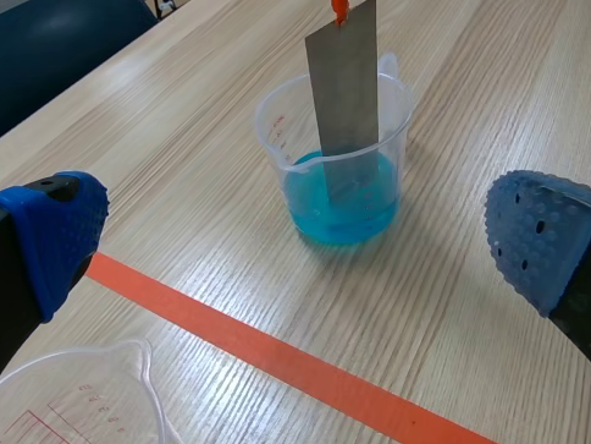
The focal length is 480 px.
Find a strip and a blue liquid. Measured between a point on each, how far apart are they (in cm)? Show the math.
Strip: pixel (381, 410), depth ≈ 23.4 cm
Blue liquid: pixel (365, 210), depth ≈ 29.2 cm
Offset across the image ≈ 9.4 cm
Depth offset = 29.2 - 23.4 = 5.8 cm
Total distance = √(offset across the image² + depth offset²) = √(9.4² + 5.8²) = 11.0 cm
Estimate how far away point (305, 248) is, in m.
0.320
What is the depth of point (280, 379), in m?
0.256
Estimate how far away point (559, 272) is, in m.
0.083
